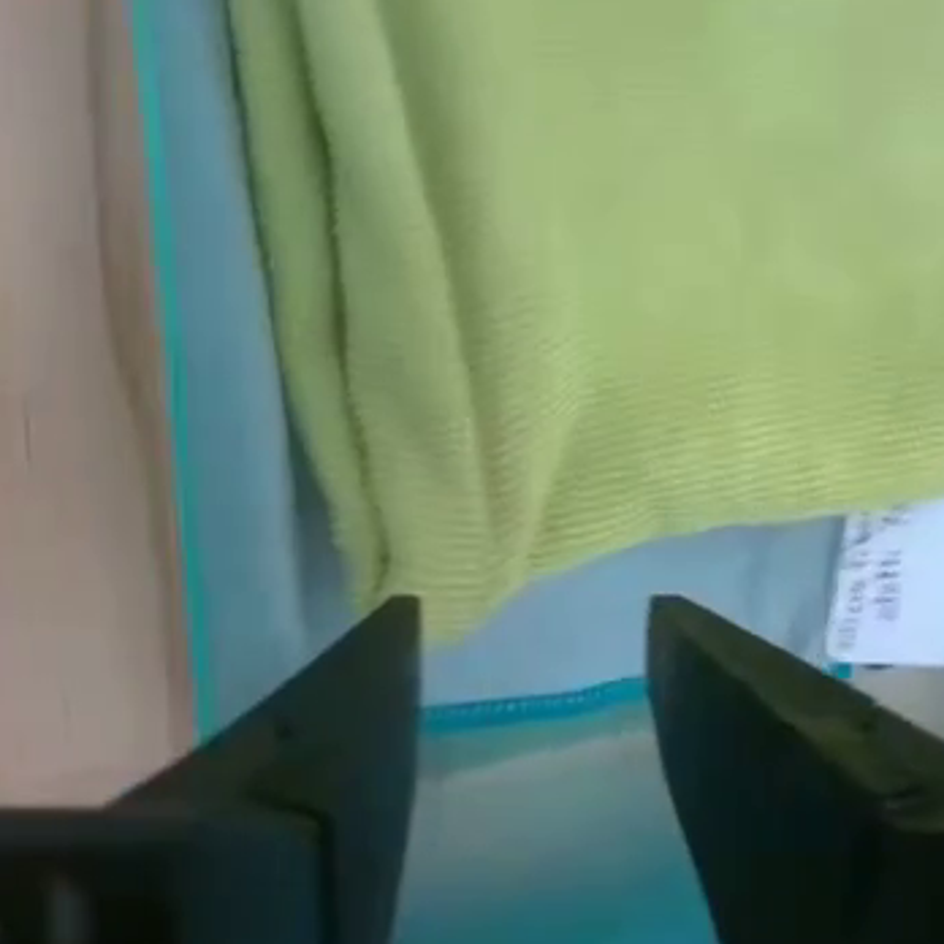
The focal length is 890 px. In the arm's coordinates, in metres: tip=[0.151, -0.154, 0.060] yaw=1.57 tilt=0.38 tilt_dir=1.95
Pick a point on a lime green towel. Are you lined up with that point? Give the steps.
Lime green towel: pixel (638, 237)
Where the gripper would land: (409, 519)
Offset right in the picture ~ 0.047 m
Offset up in the picture ~ 0.050 m
Picture right, in the arm's axes = (cos(yaw), sin(yaw)) = (cos(1.57), sin(1.57)) = (0.001, 1.000)
Picture up, in the arm's axes = (-sin(yaw), cos(yaw)) = (-1.000, 0.001)
Move = offset right * picture right + offset up * picture up = 0.047 * (0.001, 1.000) + 0.050 * (-1.000, 0.001) = (-0.050, 0.047) m
Goal = tip + move = (0.151, -0.154) + (-0.050, 0.047) = (0.101, -0.107) m
Length of the move = sqrt((-0.050)**2 + 0.047**2) = 0.069 m
Lined up (within 0.02 m)? 0.069 >= 0.02, so no
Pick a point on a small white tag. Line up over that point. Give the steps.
Small white tag: pixel (915, 549)
Where the gripper would land: (409, 519)
Offset right in the picture ~ 0.142 m
Offset up in the picture ~ -0.026 m
Picture right, in the arm's axes = (cos(yaw), sin(yaw)) = (cos(1.57), sin(1.57)) = (0.001, 1.000)
Picture up, in the arm's axes = (-sin(yaw), cos(yaw)) = (-1.000, 0.001)
Move = offset right * picture right + offset up * picture up = 0.142 * (0.001, 1.000) + (-0.026) * (-1.000, 0.001) = (0.026, 0.142) m
Goal = tip + move = (0.151, -0.154) + (0.026, 0.142) = (0.177, -0.012) m
Length of the move = sqrt(0.026**2 + 0.142**2) = 0.144 m
Lined up before the move (within 0.02 m)? 0.144 >= 0.02, so no
